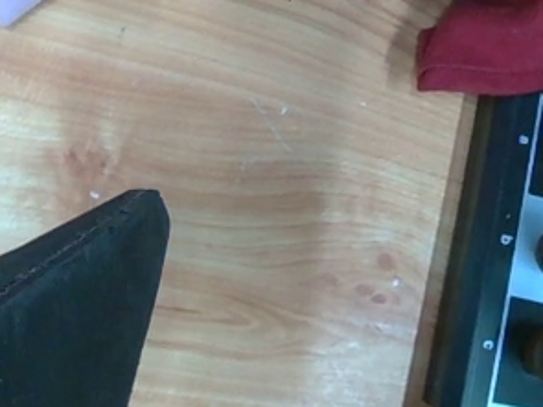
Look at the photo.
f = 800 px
Find the depth of the spot at <124, 323>. Tell me briefly.
The spot at <124, 323> is at a depth of 5.4 inches.
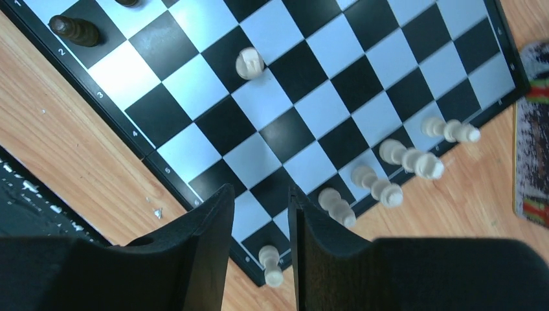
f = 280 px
Find the depth of the spot at <146, 102>. Tell me briefly.
The spot at <146, 102> is at a depth of 7.2 inches.
